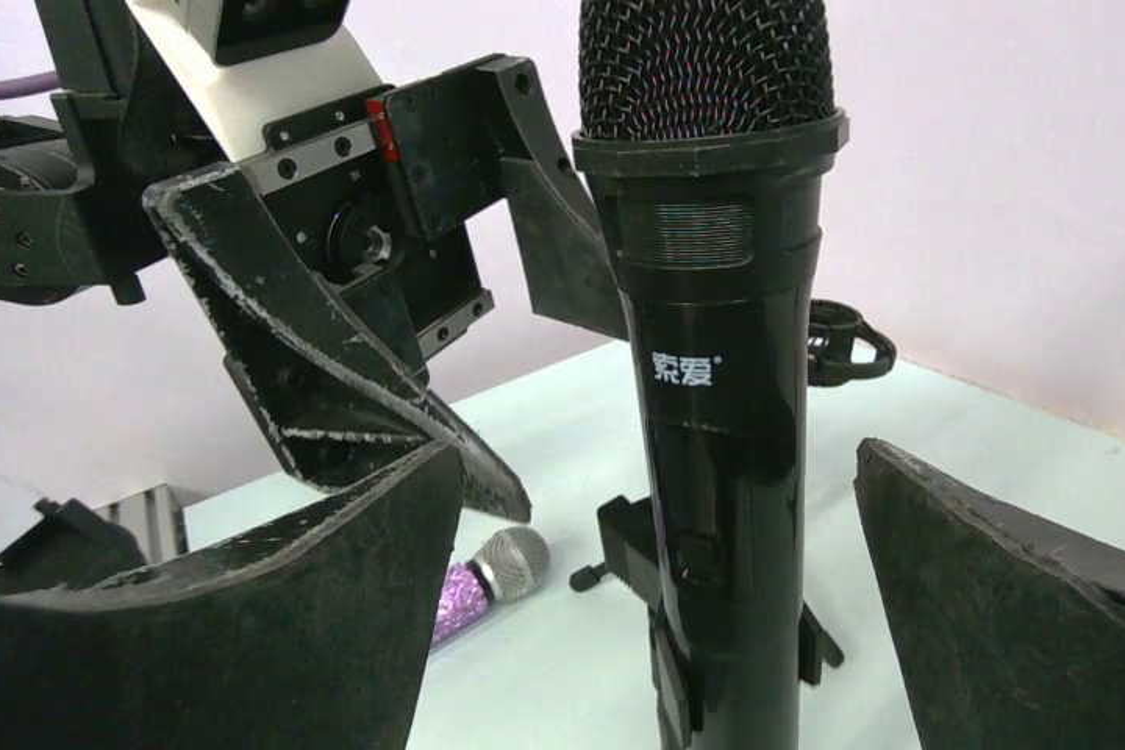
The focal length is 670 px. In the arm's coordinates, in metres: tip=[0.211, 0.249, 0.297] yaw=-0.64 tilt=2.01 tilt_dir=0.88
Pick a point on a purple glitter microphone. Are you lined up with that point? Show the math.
Purple glitter microphone: at (500, 574)
Where the gripper would land if lowered straight down: (661, 477)
Gap right in the picture ≈ -0.142 m
Gap up in the picture ≈ 0.242 m, ignoring height (the point only appears below the landing spot because of the viewpoint)
Picture right, in the arm's axes = (cos(yaw), sin(yaw)) = (cos(-0.64), sin(-0.64)) = (0.802, -0.597)
Picture up, in the arm's axes = (-sin(yaw), cos(yaw)) = (0.597, 0.802)
Move = gap right × picture right + gap up × picture up = -0.142 × (0.802, -0.597) + 0.242 × (0.597, 0.802) = (0.031, 0.279) m
New position = tip + move = (0.211, 0.249) + (0.031, 0.279) = (0.242, 0.528) m
Distance to move = √(0.031² + 0.279²) = 0.281 m
Lined up (within 0.02 m)? 0.281 ≥ 0.02, so no
